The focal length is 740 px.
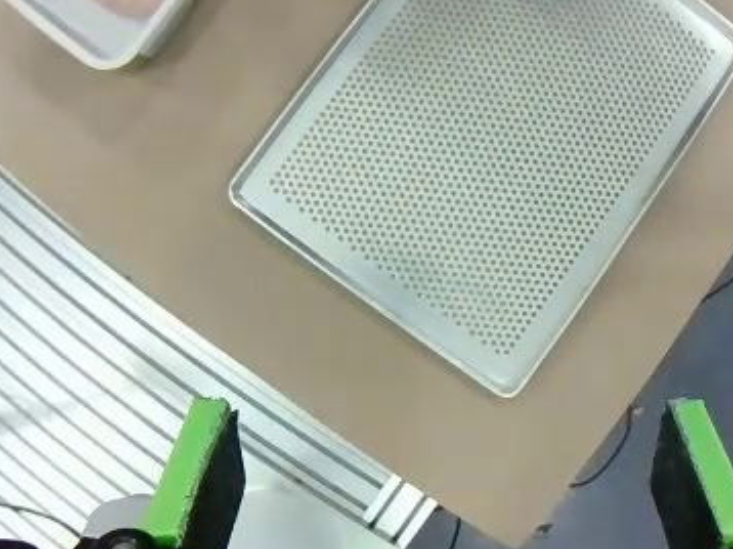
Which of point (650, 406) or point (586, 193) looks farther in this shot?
point (650, 406)

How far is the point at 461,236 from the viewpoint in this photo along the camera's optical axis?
632 mm

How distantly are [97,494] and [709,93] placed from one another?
0.777 m

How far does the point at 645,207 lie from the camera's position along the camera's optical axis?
0.618m

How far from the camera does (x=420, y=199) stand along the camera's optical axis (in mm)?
632

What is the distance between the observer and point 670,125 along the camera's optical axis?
2.032 feet

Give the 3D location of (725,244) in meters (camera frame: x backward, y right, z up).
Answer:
(-0.624, 0.329, 0.023)

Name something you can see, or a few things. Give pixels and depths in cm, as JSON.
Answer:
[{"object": "perforated metal tray", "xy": [490, 113], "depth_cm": 62.6}]

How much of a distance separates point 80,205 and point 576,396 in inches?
18.84

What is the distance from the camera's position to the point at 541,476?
64.2 cm

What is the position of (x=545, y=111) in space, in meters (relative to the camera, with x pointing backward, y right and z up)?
(-0.624, 0.156, 0.142)

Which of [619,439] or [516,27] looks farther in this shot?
[619,439]

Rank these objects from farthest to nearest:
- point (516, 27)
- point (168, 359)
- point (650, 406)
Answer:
point (650, 406) → point (168, 359) → point (516, 27)

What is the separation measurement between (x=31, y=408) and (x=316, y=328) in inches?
15.55

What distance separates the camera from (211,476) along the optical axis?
0.398 ft

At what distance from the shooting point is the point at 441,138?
0.629m

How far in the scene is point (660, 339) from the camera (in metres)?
0.631

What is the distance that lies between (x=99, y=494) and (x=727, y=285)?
4.402 feet
